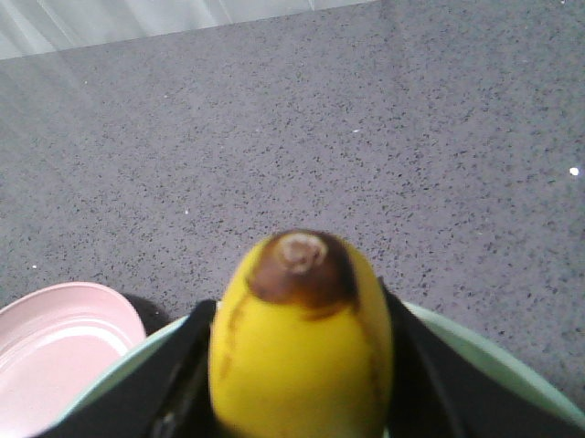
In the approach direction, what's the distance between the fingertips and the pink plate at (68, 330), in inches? Approx. 6.4 in.
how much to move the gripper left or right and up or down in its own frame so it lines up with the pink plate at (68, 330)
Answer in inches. Shift 6.2 in to the left and 4.6 in down.
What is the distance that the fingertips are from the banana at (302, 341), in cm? Around 4.7 cm to the banana at (302, 341).
